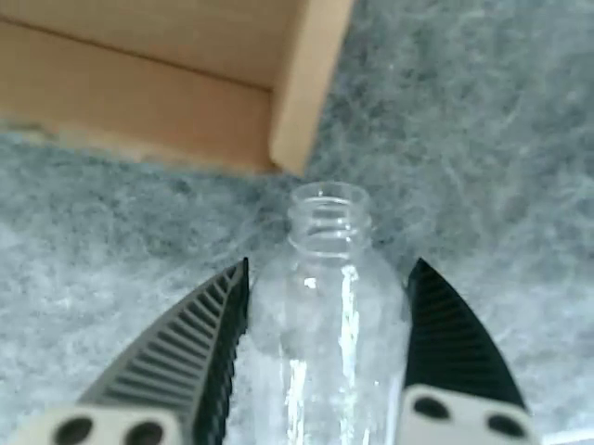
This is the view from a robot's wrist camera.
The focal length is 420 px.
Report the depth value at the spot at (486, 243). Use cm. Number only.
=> 12.7
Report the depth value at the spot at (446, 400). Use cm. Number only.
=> 7.4
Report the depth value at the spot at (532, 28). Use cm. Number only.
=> 9.9
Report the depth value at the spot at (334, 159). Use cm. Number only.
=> 11.6
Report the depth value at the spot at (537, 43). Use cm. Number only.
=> 10.1
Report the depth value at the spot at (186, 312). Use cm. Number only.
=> 9.9
